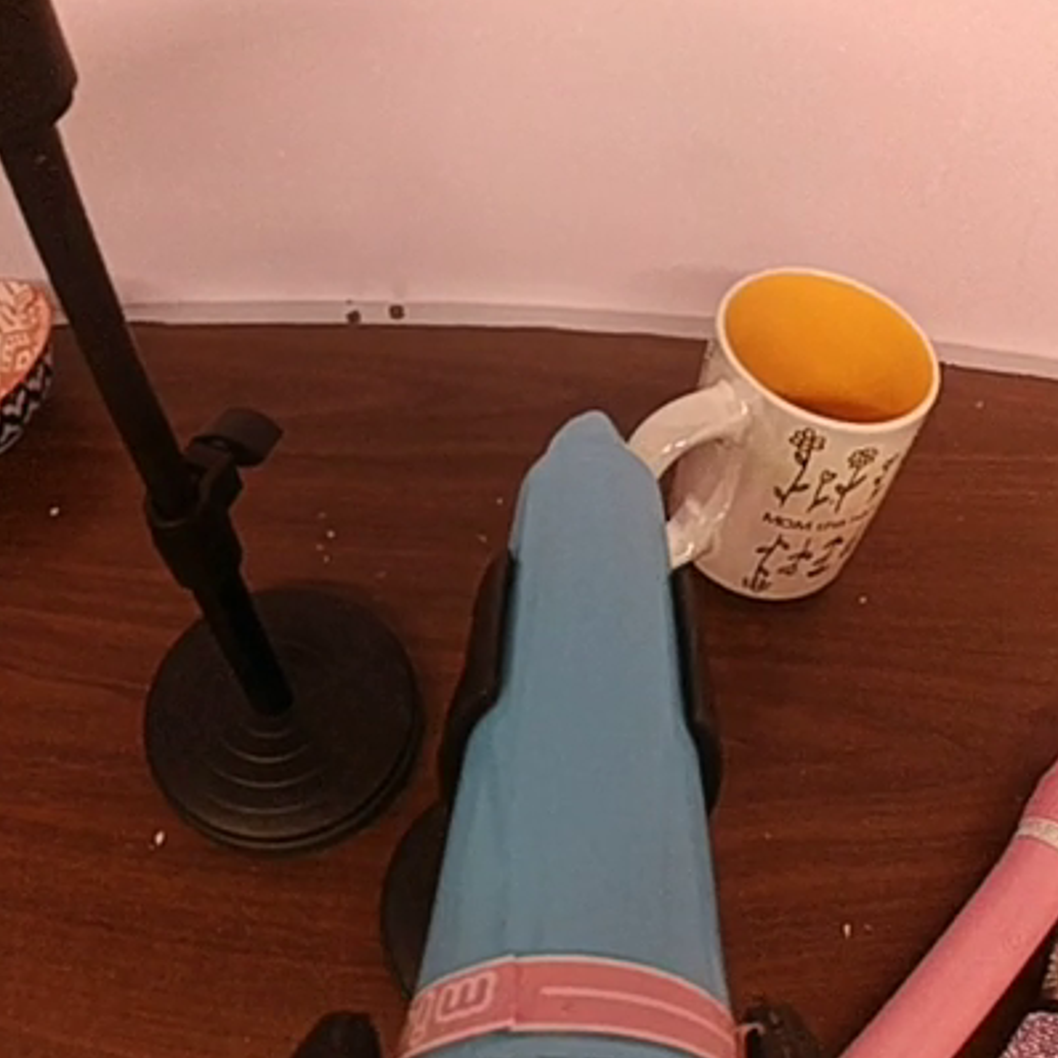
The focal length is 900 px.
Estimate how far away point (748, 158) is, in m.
0.43
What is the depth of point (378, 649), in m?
0.35
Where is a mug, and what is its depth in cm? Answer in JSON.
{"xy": [822, 381], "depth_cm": 36.4}
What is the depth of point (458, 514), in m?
0.41
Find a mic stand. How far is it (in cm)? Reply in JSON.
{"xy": [277, 745], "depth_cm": 32.2}
